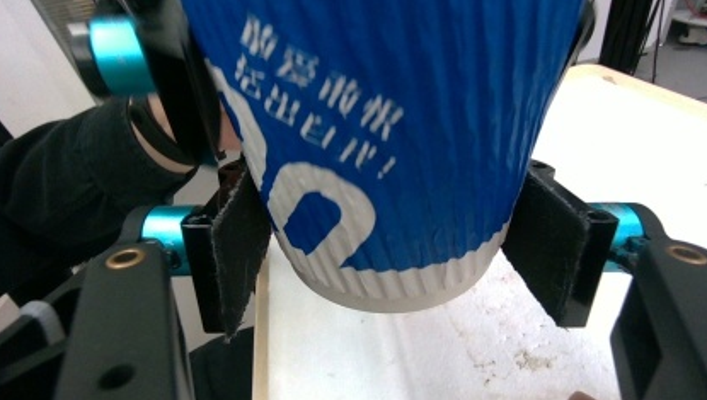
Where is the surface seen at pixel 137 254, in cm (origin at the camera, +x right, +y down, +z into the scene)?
(-4.1, 1.0, 6.9)

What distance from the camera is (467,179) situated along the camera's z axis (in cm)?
6.9

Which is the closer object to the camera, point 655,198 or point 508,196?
point 508,196

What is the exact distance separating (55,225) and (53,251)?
3.8 cm

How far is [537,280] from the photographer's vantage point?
0.09m

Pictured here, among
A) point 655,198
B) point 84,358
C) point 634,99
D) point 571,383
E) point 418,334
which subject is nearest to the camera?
point 84,358

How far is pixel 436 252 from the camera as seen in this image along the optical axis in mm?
80

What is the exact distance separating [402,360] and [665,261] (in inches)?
8.56

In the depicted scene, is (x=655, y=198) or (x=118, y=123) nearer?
(x=118, y=123)

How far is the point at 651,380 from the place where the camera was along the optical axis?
0.06 m

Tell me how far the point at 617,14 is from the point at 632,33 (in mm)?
76

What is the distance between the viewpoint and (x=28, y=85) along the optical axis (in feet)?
7.28

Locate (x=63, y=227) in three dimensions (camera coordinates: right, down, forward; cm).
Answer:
(-23.4, 2.2, 29.6)

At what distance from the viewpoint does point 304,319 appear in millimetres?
301

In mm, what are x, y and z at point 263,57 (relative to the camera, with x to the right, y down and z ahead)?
(-16, -25, 63)

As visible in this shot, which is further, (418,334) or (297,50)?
(418,334)

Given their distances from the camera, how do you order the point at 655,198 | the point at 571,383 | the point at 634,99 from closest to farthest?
the point at 571,383, the point at 655,198, the point at 634,99

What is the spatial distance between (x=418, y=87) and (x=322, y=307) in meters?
0.28

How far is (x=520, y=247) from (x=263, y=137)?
0.07m

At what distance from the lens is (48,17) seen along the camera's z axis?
211.5 centimetres

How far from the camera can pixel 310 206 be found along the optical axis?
0.07m

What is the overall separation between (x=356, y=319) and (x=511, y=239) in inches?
8.35

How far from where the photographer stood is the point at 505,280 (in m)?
0.30
